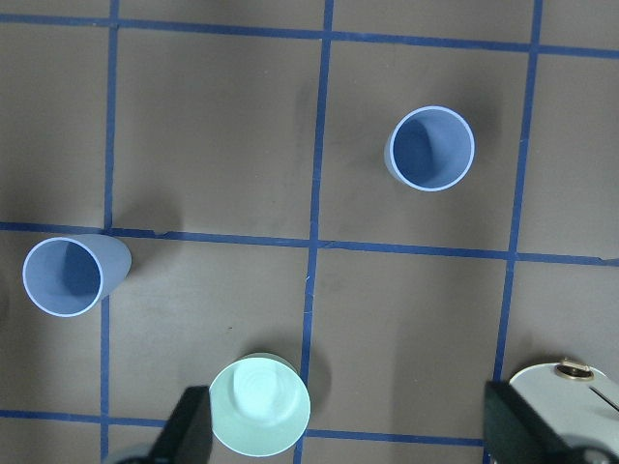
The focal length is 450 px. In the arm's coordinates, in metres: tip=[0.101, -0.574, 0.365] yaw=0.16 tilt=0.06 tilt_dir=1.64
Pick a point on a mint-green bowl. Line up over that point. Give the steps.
Mint-green bowl: pixel (258, 395)
Going straight down, the gripper lands at: (323, 268)
Error right in the picture: about -0.083 m
Error up in the picture: about -0.157 m
Picture right, in the arm's axes = (cos(yaw), sin(yaw)) = (cos(0.16), sin(0.16)) = (0.987, 0.159)
Picture up, in the arm's axes = (-sin(yaw), cos(yaw)) = (-0.159, 0.987)
Move = error right * picture right + error up * picture up = -0.083 * (0.987, 0.159) + (-0.157) * (-0.159, 0.987) = (-0.057, -0.168) m
Target = tip + move = (0.101, -0.574) + (-0.057, -0.168) = (0.044, -0.742) m
Length of the move = sqrt((-0.057)^2 + (-0.168)^2) = 0.177 m
Already lined up (within 0.02 m)? 0.177 >= 0.02, so no
